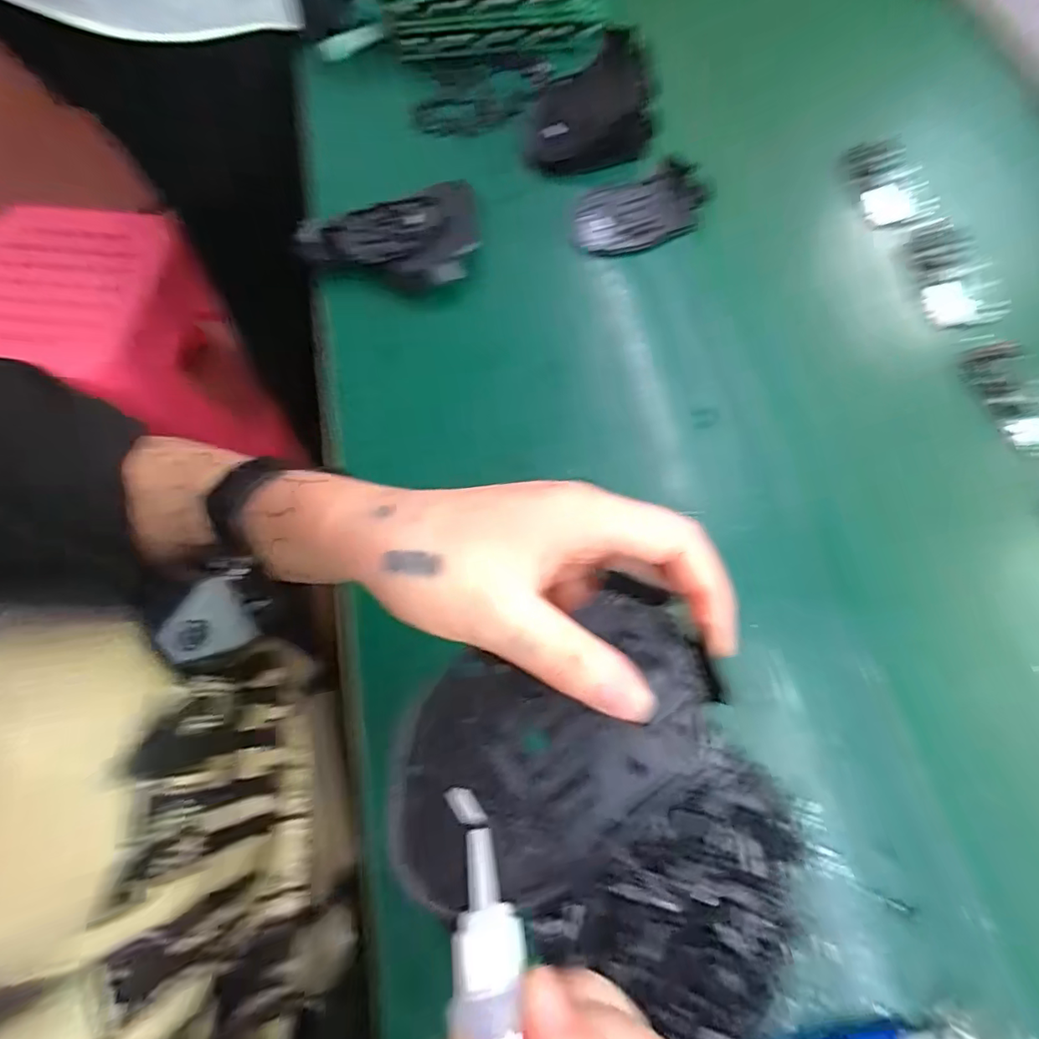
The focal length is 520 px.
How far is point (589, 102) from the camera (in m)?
0.407
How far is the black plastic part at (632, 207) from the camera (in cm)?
42.5
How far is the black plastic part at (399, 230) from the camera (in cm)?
41.1
